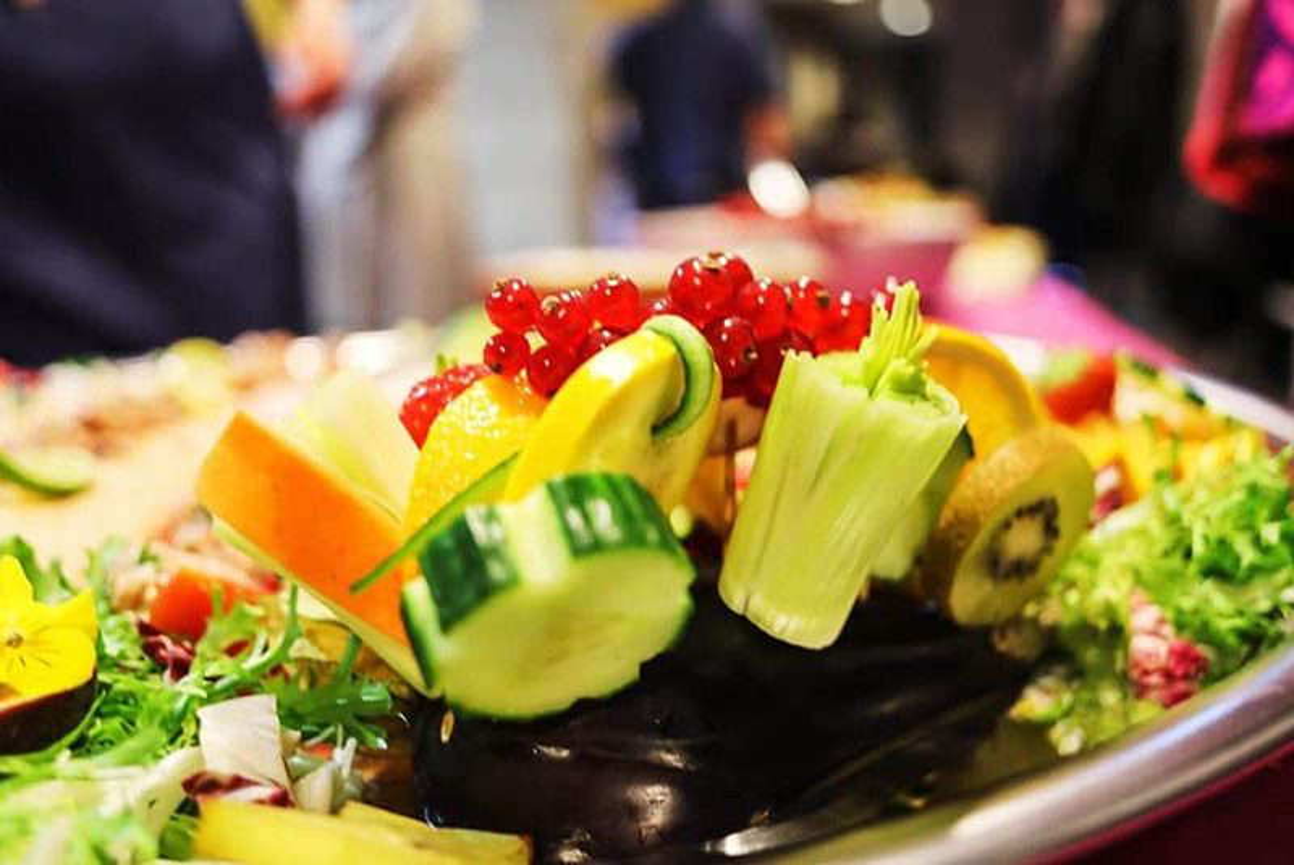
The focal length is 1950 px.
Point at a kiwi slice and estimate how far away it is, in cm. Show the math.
Position in the image: (1008, 527)
Edge pixels: (948, 613), (1071, 438)
Size in pixels = sqrt((1071 - 948)^2 + (613 - 438)^2) = 214 px
Actual size: about 4.3 cm
Depth = focal length * actual size / size in pixels = 1950 * 4.3 / 214 = 39.2 cm
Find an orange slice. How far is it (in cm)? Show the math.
Position in the image: (469, 442)
Edge pixels: (405, 532), (523, 383)
Size in pixels = sqrt((523 - 405)^2 + (532 - 383)^2) = 190 px
Actual size: about 3.4 cm
Depth = focal length * actual size / size in pixels = 1950 * 3.4 / 190 = 34.9 cm
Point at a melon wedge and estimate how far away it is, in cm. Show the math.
Position in the image: (308, 526)
Edge pixels: (220, 435), (414, 681)
Size in pixels = sqrt((414 - 220)^2 + (681 - 435)^2) = 313 px
Actual size: about 5.7 cm
Depth = focal length * actual size / size in pixels = 1950 * 5.7 / 313 = 35.5 cm
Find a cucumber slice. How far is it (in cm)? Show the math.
Position in the image: (547, 597)
Edge pixels: (418, 655), (676, 542)
Size in pixels = sqrt((676 - 418)^2 + (655 - 542)^2) = 282 px
Actual size: about 4.5 cm
Depth = focal length * actual size / size in pixels = 1950 * 4.5 / 282 = 31.1 cm
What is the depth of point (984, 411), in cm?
41.1
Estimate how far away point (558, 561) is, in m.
0.31
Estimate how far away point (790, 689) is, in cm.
36.7
